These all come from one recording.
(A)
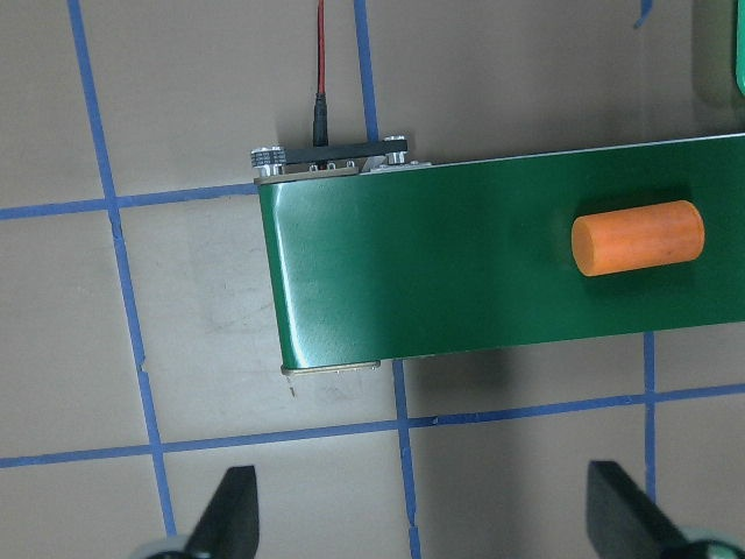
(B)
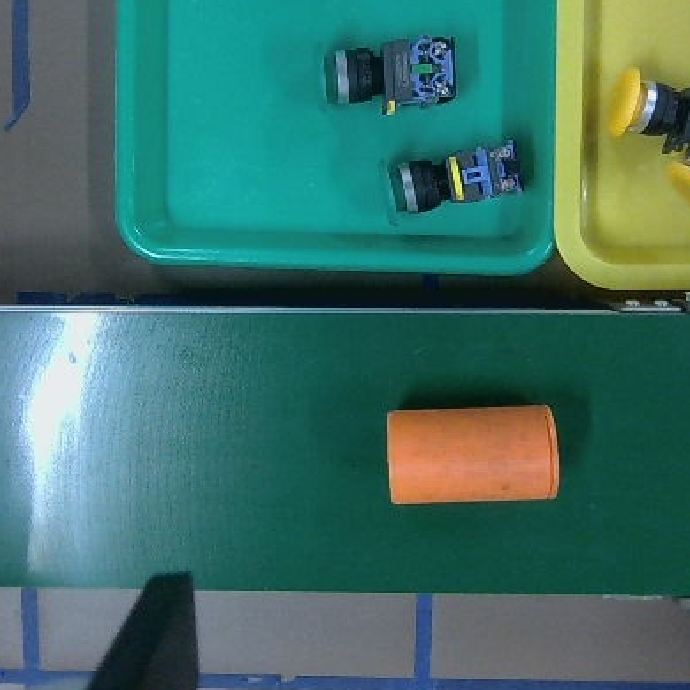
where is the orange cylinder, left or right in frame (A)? Right
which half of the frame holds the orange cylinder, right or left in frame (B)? Right
